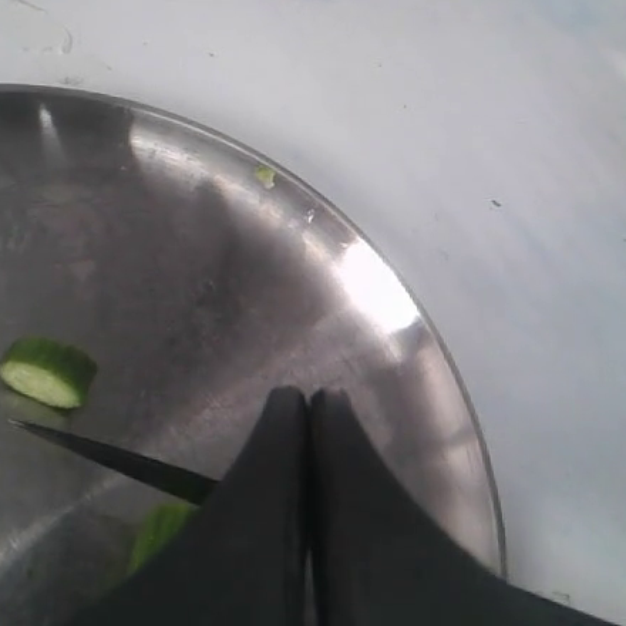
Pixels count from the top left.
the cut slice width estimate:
24 mm
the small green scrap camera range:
269 mm
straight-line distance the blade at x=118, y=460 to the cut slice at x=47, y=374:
37 mm
